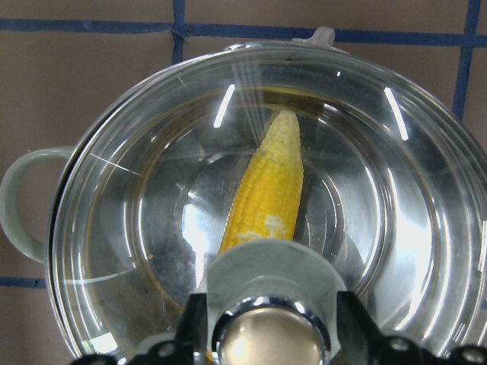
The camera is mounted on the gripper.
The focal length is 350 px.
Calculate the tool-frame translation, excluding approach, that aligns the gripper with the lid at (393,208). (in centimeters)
right 9.5 cm, up 3.0 cm

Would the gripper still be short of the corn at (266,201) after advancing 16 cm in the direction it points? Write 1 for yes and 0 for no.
0

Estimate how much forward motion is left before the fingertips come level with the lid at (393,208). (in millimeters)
~99 mm

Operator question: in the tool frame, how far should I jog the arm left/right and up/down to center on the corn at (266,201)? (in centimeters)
right 0.2 cm, up 4.0 cm

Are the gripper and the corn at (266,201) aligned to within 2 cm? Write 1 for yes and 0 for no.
0

